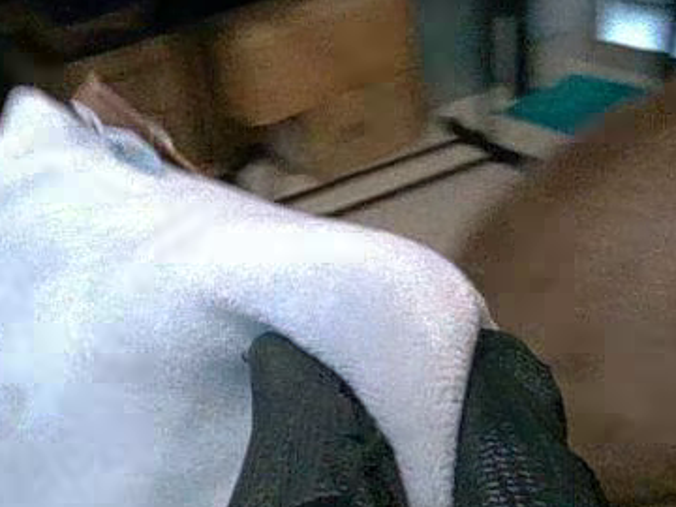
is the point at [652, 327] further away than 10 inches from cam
yes
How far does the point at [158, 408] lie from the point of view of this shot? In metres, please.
0.102 metres
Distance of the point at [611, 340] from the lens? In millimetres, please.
542 millimetres
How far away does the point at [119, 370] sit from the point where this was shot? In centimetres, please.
10.5 centimetres
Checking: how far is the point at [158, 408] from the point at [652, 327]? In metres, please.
0.502 metres
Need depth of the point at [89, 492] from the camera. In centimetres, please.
10.7 centimetres
